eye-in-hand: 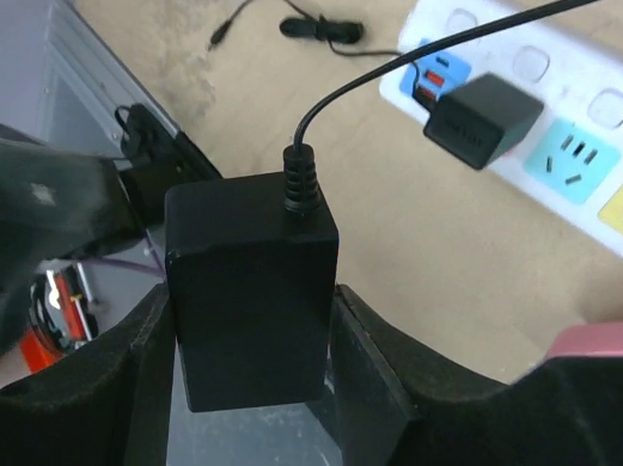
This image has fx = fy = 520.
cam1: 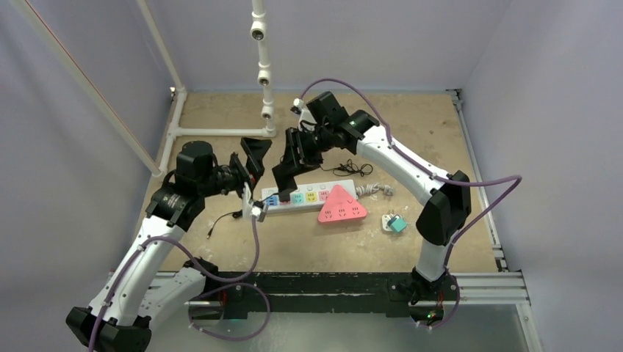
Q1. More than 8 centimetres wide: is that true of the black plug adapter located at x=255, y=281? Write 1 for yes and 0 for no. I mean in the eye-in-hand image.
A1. 0

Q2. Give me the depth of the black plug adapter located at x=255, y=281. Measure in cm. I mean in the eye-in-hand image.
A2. 13.4

